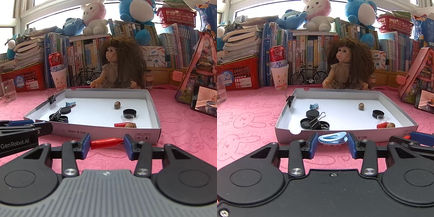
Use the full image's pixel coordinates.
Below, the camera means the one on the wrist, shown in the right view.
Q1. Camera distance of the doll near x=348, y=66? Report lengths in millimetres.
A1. 458 mm

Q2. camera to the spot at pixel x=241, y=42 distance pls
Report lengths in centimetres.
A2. 39.7 cm

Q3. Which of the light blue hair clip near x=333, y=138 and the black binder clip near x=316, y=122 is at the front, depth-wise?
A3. the light blue hair clip

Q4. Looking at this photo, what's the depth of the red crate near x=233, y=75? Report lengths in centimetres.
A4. 46.1 cm

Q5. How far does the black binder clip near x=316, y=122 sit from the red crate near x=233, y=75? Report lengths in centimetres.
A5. 51.6 cm

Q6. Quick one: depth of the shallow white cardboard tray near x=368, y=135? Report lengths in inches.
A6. 8.5 in

